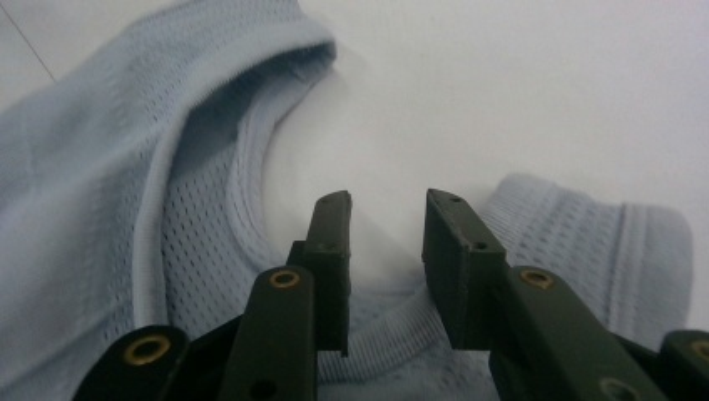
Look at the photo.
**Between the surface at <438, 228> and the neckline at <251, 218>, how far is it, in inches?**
2.5 inches.

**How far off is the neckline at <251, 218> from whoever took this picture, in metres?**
0.120 metres.

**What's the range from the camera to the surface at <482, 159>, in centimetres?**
15.1 centimetres.

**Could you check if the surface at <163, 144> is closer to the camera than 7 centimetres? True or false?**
False.

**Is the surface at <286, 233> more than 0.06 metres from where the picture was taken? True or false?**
True.

